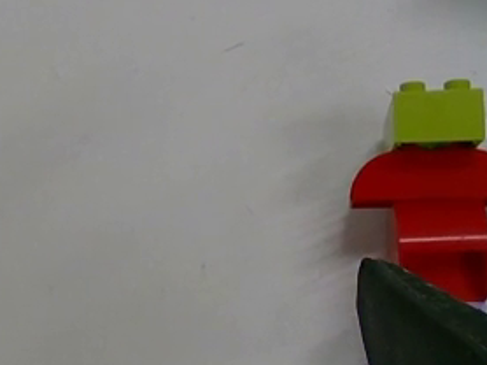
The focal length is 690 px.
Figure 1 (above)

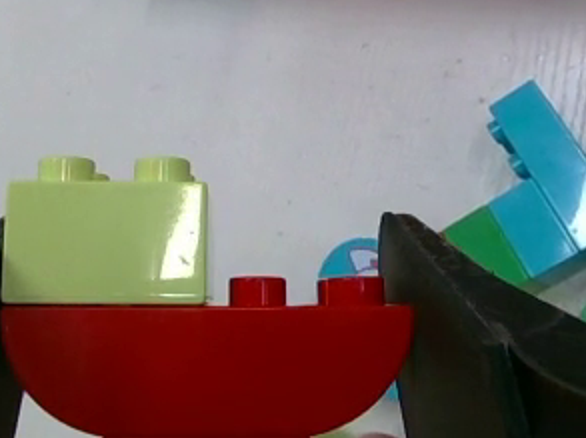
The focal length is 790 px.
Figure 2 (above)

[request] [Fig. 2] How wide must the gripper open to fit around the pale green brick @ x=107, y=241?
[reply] 0.8 inches, roughly.
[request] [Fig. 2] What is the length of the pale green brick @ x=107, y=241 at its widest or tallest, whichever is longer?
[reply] 1.2 inches end to end.
